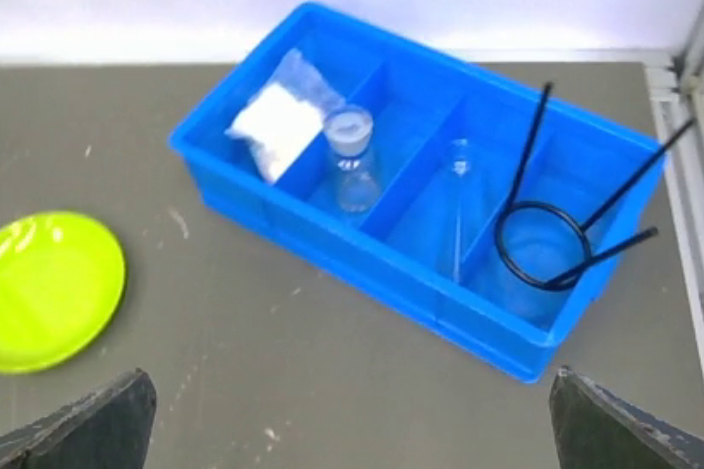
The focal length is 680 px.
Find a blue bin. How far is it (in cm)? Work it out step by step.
Pixel: (428, 98)
Opposite edges: (349, 280), (468, 65)
Size in pixels = √((468 - 349)² + (280 - 65)²) = 246 px
Actual size ≈ 20.4 cm
Depth = focal length × actual size / size in pixels = 680 × 20.4 / 246 = 56.4 cm
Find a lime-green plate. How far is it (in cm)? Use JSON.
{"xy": [38, 287], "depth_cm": 57.5}
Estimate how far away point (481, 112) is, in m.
0.587
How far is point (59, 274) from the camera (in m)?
0.580
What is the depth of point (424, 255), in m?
0.570
